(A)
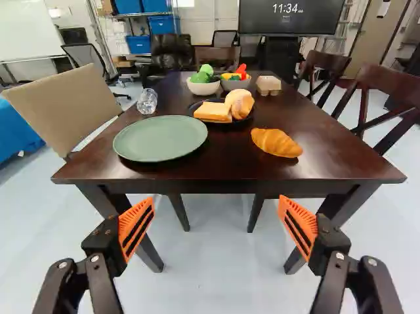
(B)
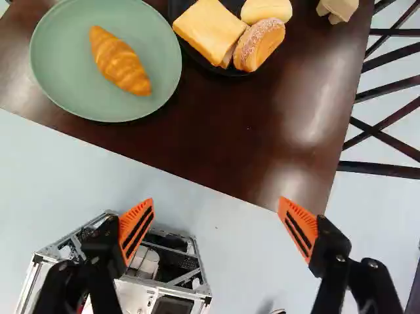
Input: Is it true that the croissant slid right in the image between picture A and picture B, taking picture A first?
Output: no
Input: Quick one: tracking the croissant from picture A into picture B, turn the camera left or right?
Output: left
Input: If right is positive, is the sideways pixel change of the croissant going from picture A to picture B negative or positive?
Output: negative
